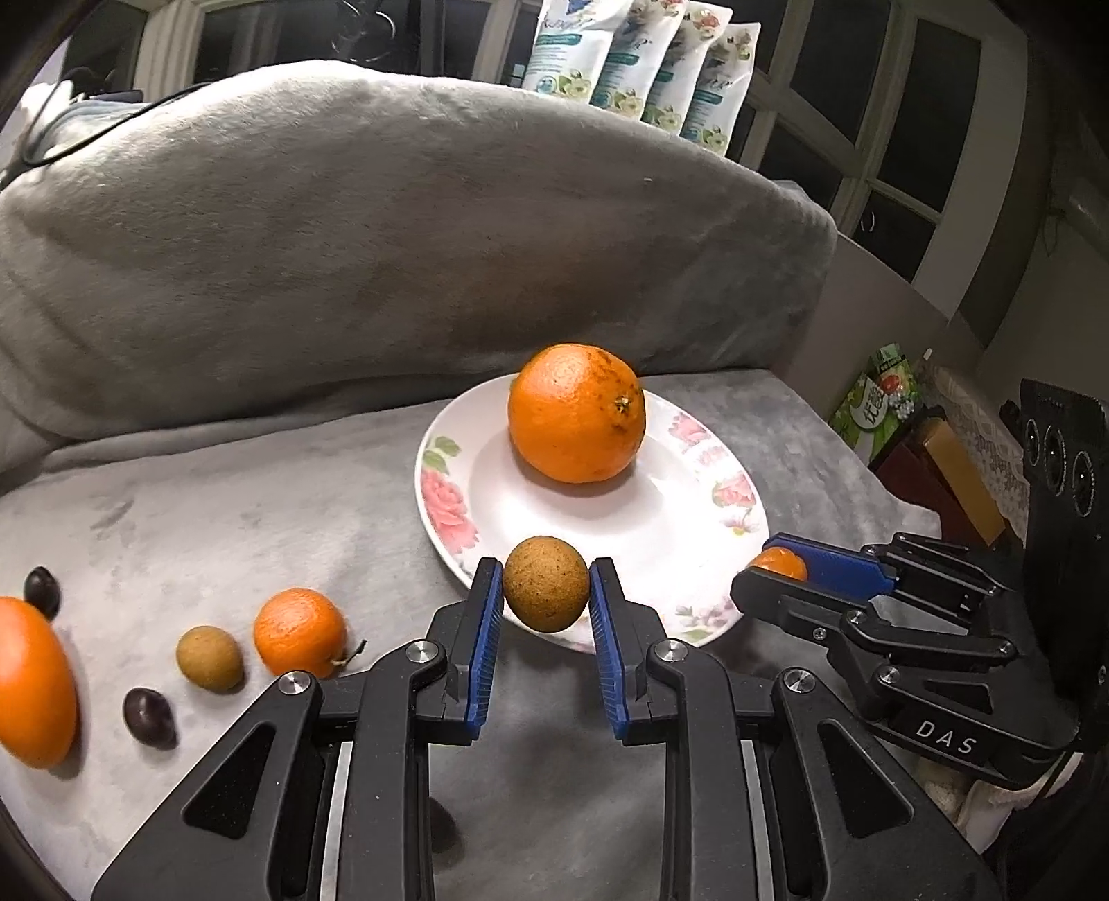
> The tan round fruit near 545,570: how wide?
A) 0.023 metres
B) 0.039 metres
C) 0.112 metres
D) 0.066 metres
A) 0.023 metres
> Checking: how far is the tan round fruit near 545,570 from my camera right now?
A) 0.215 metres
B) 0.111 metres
B) 0.111 metres
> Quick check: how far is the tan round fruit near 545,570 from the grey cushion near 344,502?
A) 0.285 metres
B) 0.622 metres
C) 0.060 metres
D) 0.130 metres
D) 0.130 metres
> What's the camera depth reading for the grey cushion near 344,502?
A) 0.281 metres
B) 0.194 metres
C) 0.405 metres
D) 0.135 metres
B) 0.194 metres
